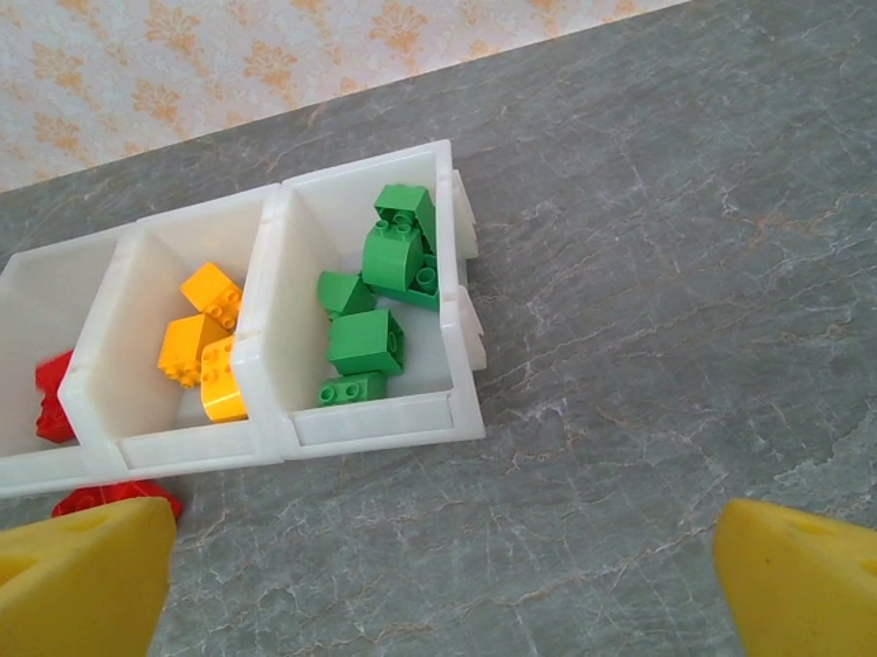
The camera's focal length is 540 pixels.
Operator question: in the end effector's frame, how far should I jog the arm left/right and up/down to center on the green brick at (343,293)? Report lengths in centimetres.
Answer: left by 6.7; down by 6.5
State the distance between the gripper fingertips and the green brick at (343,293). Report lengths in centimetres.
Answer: 27.6
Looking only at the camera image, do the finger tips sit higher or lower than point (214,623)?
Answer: higher
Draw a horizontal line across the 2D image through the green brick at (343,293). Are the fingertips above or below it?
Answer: below
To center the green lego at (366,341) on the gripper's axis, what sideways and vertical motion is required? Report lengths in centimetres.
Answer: left by 4.8; down by 8.0
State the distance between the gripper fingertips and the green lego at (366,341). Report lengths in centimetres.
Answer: 23.9
